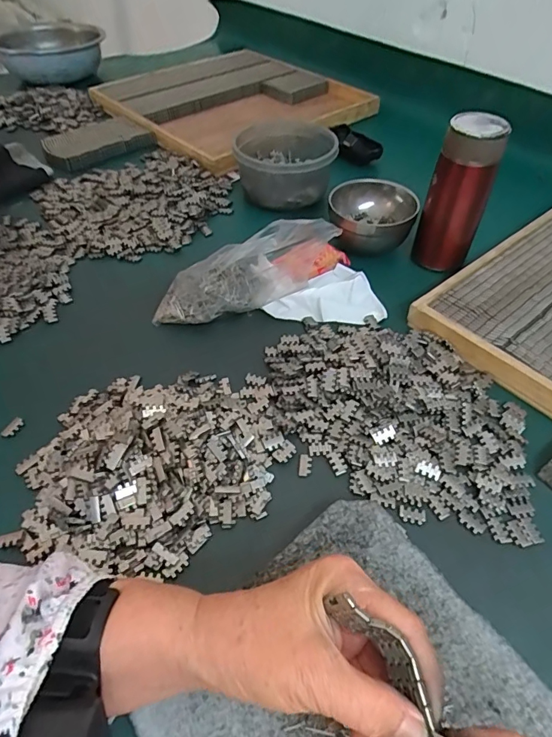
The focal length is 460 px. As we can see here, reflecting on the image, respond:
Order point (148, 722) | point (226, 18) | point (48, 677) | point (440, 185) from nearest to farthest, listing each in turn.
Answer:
point (48, 677)
point (148, 722)
point (440, 185)
point (226, 18)

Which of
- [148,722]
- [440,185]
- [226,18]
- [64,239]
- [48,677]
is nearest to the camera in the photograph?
[48,677]

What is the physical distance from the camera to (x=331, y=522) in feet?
1.105

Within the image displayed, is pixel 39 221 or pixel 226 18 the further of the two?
pixel 226 18

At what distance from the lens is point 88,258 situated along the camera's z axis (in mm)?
590

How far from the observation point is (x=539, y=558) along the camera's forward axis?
1.093 ft

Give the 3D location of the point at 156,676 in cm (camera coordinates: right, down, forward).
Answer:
(-6.1, 15.8, 23.4)

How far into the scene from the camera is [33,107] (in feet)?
2.943

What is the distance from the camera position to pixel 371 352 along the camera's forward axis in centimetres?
43.4

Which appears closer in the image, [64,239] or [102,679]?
[102,679]

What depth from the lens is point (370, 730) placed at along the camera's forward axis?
0.651 ft

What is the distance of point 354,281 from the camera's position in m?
0.521

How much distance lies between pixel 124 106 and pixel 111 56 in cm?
38.0

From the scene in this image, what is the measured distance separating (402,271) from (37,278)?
0.447 metres

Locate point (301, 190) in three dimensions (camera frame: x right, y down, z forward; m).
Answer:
(0.037, -0.260, 0.667)

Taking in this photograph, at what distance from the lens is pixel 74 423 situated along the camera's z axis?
40.3 centimetres

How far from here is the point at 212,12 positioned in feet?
4.326

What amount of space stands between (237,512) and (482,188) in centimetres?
42.2

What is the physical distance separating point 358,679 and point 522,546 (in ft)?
0.645

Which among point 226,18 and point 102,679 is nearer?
point 102,679

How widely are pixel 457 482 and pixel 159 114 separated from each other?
85.6 centimetres

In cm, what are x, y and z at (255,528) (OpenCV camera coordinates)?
(-1.6, 12.3, 35.1)

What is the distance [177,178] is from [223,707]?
0.650 metres
